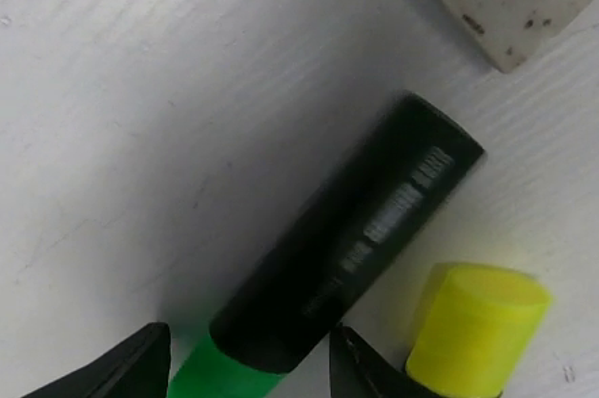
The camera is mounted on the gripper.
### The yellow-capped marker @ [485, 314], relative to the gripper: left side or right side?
Right.

